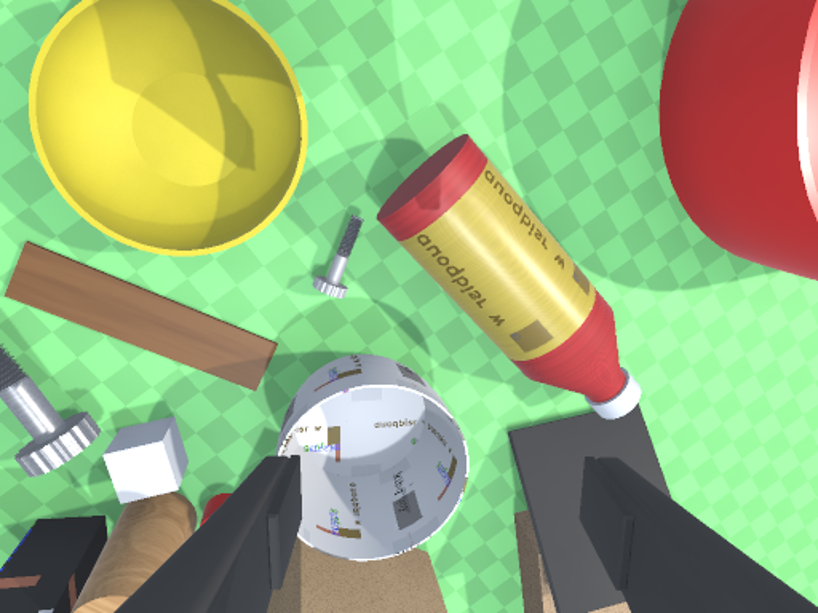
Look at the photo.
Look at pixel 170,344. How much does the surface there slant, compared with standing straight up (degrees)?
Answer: about 90 degrees
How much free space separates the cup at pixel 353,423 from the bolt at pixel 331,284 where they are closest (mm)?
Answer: about 33 millimeters
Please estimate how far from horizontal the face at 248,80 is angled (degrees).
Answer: about 36 degrees
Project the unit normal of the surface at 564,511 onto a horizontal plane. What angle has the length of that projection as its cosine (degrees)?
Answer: about 56 degrees
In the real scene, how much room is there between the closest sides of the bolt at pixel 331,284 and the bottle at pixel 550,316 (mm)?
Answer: about 10 millimeters
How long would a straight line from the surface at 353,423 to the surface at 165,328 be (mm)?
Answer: about 122 millimeters
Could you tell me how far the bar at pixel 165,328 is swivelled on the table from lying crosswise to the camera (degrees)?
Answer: about 27 degrees
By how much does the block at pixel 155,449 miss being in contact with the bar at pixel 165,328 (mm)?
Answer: about 33 millimeters
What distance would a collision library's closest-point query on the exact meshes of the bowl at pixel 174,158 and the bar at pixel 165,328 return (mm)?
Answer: about 38 millimeters
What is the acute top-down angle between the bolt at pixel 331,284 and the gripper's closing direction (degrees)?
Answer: about 68 degrees
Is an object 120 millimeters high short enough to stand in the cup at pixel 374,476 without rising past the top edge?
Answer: no
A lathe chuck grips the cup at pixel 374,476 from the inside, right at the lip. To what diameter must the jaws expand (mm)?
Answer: about 96 millimeters
